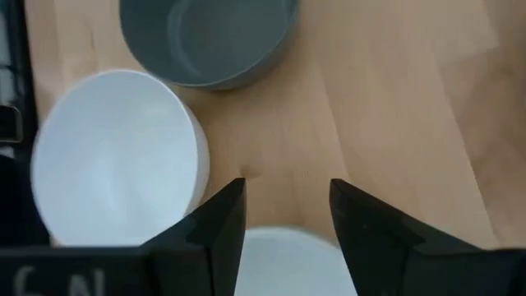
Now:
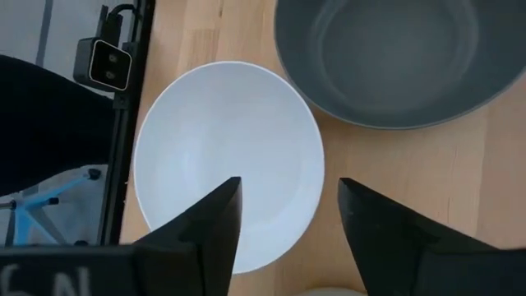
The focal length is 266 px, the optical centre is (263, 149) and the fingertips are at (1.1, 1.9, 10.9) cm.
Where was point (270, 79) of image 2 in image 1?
[136, 79]
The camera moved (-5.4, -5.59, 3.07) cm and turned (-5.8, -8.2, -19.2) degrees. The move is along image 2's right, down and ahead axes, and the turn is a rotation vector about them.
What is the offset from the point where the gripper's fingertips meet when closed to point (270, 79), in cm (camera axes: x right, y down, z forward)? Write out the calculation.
Same point in image 1: (136, 79)
Lens distortion: small
Without the rotation = (136, 79) rotated by (5.8, 8.2, 19.2) degrees = (209, 22)
Shift in x = 209 - 270 = -61 px
Pixels from centre = 209 - 263 = -54 px
Depth = (focal length * move right - pixels from centre * move ahead) / shift = (266 * (-5.4) - (-54) * 3.07) / (-61) = (-1436.4 - (-165.78)) / (-61) = -1270.62 / (-61) = 20.8 cm
Right of the camera = (x - centre x) * depth / focal length = (270 - 263) * 20.8 / 266 = 0.5 cm
Down from the camera = (y - centre y) * depth / focal length = (79 - 149) * 20.8 / 266 = -5.5 cm
Offset = (right, down, depth) - fingertips = (0.5, -5.5, 20.8) - (1.1, 1.9, 10.9) = (-0.6, -7.4, 9.9) cm
Between the fingers? no
